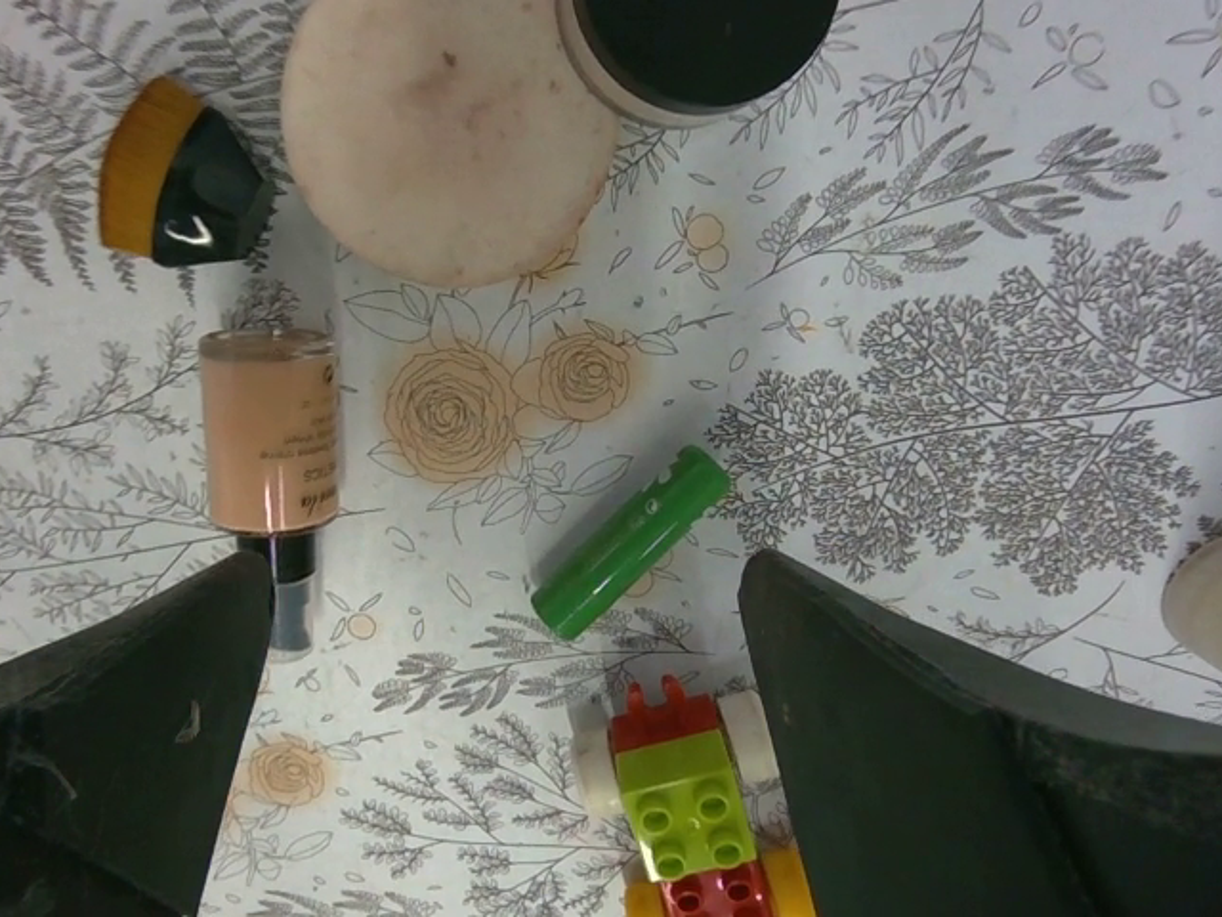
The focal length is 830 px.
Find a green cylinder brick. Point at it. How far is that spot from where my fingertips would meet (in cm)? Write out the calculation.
Where the fingertips would meet: at (505, 569), depth ≈ 14.9 cm
Green cylinder brick: at (632, 541), depth ≈ 23.9 cm
Forward = object depth − fingertip depth = 23.9 − 14.9 = 9.0 cm
Right of the fingertips ≈ 3.6 cm
Down from the fingertips ≈ 0.3 cm
Total distance = √(forward² + right² + down²) = √(9.0² + 3.6² + 0.3²) = 9.7 cm
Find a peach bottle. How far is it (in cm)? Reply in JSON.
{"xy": [272, 426], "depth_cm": 21.5}
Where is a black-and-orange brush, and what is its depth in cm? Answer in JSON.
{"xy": [186, 191], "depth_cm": 21.0}
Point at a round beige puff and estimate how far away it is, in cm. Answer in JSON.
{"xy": [447, 134], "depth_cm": 21.4}
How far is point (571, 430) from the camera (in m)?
0.25
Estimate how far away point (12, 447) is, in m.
0.26
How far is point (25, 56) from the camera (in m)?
0.23
